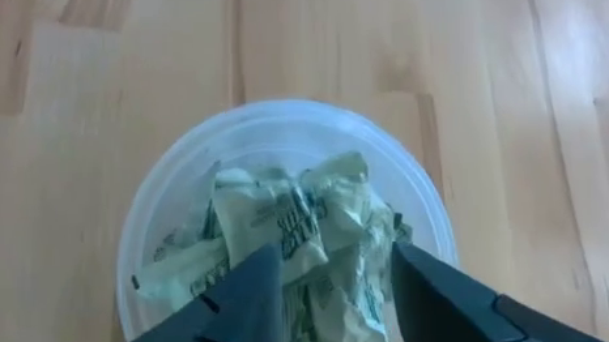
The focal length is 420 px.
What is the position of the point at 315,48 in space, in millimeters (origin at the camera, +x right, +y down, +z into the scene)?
(6, -70, 249)

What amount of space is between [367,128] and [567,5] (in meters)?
0.269

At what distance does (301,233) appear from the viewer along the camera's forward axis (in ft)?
0.421

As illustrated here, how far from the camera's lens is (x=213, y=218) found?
133 millimetres

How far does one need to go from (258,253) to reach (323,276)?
1.54 inches

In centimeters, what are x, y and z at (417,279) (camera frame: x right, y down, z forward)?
(2.3, 2.2, 8.5)

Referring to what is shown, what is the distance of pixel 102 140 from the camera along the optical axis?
0.203m

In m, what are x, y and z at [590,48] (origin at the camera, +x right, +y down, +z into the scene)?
(0.210, -0.090, 0.314)

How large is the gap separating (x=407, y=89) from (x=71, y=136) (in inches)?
7.24

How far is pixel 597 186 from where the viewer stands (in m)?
0.282

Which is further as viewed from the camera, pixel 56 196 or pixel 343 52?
pixel 343 52

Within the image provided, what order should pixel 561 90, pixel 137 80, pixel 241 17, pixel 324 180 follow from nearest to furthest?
1. pixel 324 180
2. pixel 137 80
3. pixel 241 17
4. pixel 561 90

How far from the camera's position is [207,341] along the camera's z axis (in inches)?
2.34

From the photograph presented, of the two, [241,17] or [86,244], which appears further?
[241,17]

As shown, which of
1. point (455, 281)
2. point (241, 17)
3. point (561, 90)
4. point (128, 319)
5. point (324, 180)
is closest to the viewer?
point (455, 281)

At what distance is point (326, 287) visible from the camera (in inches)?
5.08

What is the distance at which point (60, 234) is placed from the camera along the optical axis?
0.613ft

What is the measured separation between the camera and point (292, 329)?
129 mm

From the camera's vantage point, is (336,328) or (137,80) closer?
(336,328)

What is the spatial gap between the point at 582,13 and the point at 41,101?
0.363 m

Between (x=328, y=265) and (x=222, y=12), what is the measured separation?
16.7 cm

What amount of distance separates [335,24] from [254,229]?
6.62 inches

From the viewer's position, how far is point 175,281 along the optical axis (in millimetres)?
119
